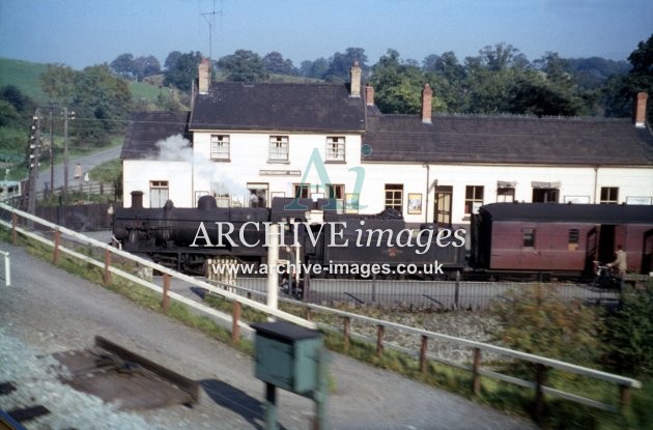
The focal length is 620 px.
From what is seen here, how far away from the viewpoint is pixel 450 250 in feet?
70.1

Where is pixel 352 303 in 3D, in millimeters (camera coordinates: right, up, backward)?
(769, -2565, -18188)

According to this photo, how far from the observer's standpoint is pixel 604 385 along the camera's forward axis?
7.23m

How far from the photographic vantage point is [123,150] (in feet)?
93.2

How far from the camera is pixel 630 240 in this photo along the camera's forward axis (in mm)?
21969

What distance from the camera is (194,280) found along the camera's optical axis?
31.2 ft

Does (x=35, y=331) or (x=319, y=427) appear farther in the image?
(x=35, y=331)

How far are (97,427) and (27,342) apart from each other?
9.44 ft

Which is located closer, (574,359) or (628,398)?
(628,398)

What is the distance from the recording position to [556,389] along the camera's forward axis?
7016 millimetres

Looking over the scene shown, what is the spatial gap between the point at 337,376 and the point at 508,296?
9.76 feet

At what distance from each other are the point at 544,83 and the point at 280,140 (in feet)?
70.6

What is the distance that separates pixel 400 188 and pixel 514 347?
68.7 feet

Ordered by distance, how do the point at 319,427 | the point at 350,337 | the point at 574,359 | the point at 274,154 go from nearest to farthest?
the point at 319,427
the point at 574,359
the point at 350,337
the point at 274,154

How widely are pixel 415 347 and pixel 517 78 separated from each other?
38.3 metres

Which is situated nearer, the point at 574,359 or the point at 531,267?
the point at 574,359

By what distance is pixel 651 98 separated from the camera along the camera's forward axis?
30.9 m

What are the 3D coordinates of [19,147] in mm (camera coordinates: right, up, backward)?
(-16925, 3710, -34406)

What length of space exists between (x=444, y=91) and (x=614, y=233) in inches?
1629

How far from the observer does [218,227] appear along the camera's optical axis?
21.0 metres

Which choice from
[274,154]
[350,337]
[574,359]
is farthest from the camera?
[274,154]

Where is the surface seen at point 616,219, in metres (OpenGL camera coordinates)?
(10.23, -0.15, -22.06)

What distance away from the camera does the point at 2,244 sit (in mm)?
13875
